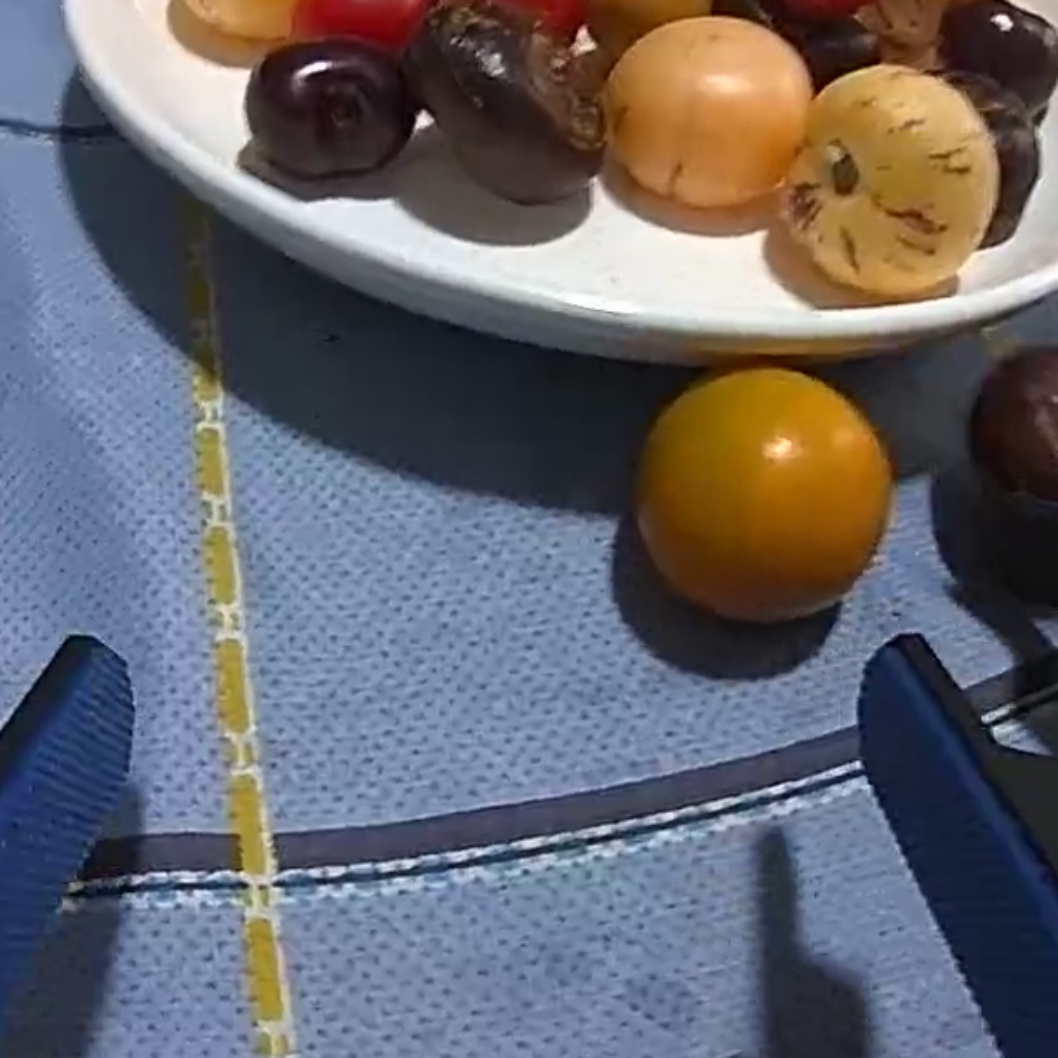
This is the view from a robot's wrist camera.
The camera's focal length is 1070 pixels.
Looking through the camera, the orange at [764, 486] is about 142 millimetres away.
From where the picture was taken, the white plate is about 151 millimetres away.
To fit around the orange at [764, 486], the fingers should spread 36 millimetres.
